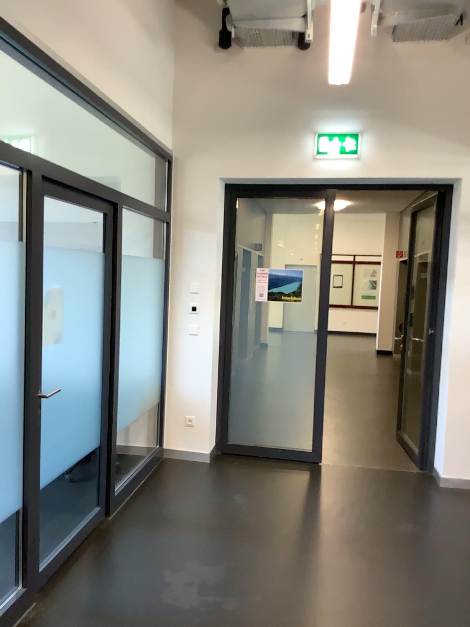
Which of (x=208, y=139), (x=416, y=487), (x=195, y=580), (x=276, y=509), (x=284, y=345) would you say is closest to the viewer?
(x=195, y=580)

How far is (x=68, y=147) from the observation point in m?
4.25

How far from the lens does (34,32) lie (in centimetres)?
232

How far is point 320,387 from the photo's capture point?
457 cm

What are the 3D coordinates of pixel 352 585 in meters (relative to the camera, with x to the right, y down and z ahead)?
(0.63, 1.47, 2.74)

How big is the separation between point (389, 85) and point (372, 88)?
0.13 meters

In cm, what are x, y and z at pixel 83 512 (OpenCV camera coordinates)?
(-96, 131, 331)

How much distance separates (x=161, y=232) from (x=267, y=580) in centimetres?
284

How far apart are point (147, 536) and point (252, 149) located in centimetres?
300

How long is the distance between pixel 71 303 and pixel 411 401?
3436mm

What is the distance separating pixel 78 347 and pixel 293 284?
2.15 metres

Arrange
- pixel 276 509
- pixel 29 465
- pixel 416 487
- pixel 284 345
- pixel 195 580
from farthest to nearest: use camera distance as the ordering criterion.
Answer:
pixel 284 345
pixel 416 487
pixel 276 509
pixel 195 580
pixel 29 465

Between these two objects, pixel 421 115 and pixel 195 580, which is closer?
pixel 195 580

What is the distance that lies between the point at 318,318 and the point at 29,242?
107 inches

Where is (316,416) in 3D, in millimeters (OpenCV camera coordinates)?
(719, 965, 4562)

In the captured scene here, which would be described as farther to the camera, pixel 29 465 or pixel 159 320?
pixel 159 320

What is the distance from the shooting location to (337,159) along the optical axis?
13.6 feet

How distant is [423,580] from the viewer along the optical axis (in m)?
2.81

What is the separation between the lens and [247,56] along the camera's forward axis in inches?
167

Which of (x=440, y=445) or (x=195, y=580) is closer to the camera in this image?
(x=195, y=580)

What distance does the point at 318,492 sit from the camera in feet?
12.7

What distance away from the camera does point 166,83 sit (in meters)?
4.32

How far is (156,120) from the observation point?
4027mm
